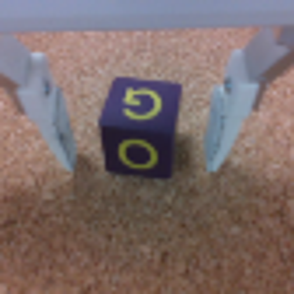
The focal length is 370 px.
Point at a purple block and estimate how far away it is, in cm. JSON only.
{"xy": [141, 127], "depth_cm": 16.3}
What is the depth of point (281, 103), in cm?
22.4
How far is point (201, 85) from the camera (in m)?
0.233
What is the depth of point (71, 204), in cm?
17.8
